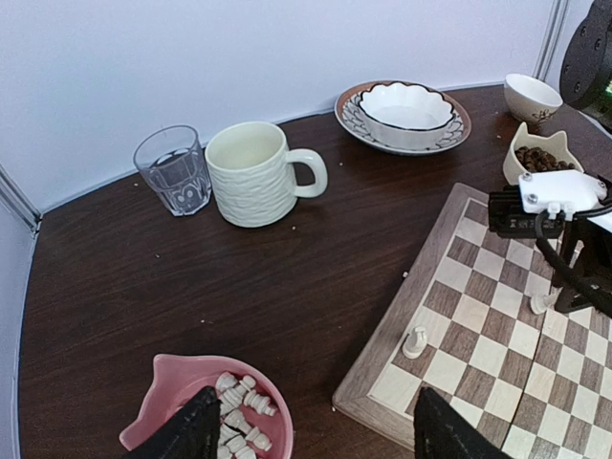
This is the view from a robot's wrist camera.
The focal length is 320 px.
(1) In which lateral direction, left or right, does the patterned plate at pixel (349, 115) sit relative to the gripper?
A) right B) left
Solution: A
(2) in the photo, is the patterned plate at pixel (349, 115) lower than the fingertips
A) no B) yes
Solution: A
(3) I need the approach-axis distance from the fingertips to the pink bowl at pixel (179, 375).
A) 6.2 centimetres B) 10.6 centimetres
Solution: B
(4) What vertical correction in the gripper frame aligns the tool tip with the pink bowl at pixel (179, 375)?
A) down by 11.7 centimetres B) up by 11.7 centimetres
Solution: A
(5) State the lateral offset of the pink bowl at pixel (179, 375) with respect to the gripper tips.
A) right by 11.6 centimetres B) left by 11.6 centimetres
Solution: B
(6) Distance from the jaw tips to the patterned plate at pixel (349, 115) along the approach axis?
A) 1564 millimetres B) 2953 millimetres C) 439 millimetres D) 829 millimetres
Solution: C
